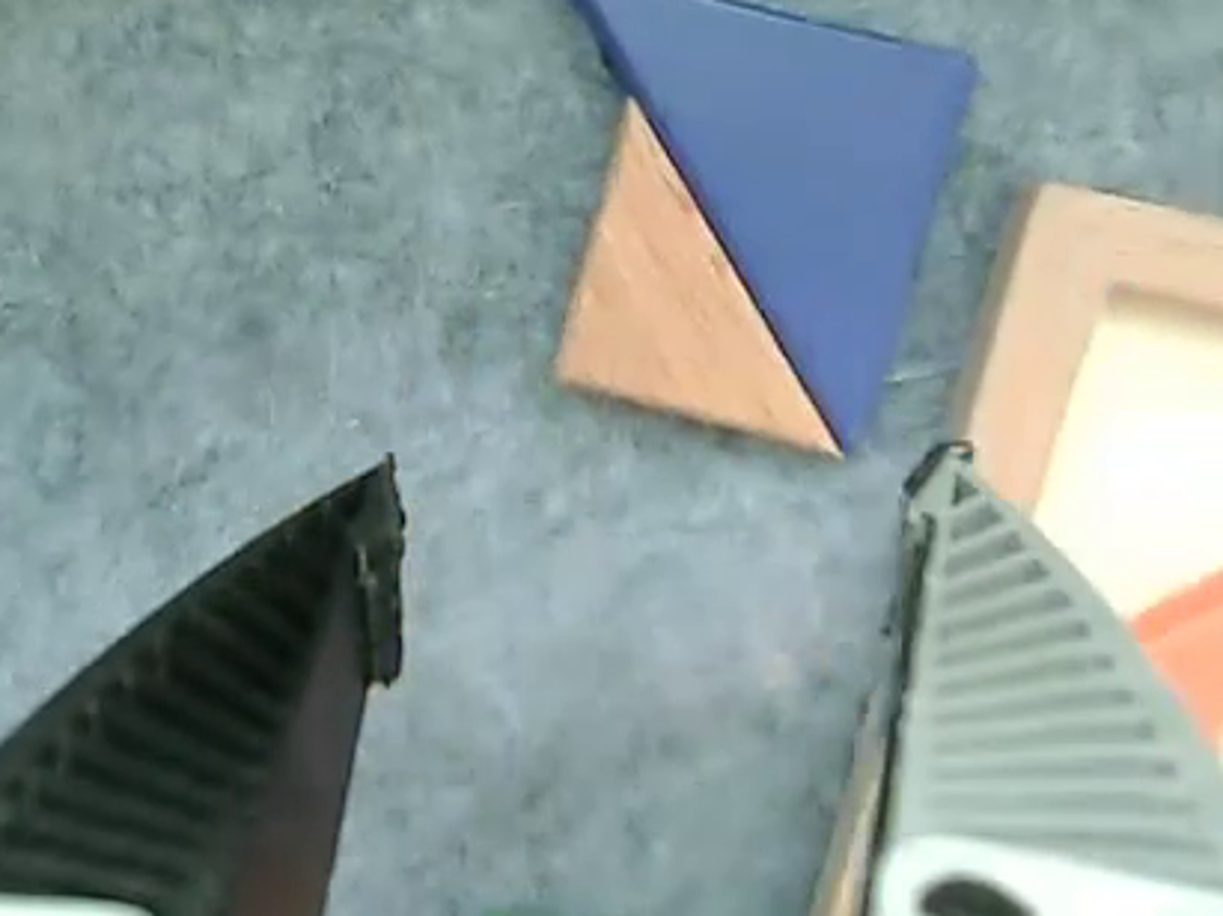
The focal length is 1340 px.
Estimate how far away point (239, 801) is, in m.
0.090
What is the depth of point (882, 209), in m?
0.150
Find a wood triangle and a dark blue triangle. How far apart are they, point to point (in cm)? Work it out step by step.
Wood triangle: pixel (668, 331), depth ≈ 15.5 cm
Dark blue triangle: pixel (807, 132), depth ≈ 15.0 cm
Difference across the image ≈ 2.7 cm
Depth difference = 15.5 - 15.0 = 0.5 cm
Straight-line distance = sqrt(difference across the image^2 + depth difference^2) = sqrt(2.7^2 + 0.5^2) = 2.7 cm
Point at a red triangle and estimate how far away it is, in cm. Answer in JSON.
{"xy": [1197, 634], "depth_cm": 15.0}
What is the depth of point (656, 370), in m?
0.155
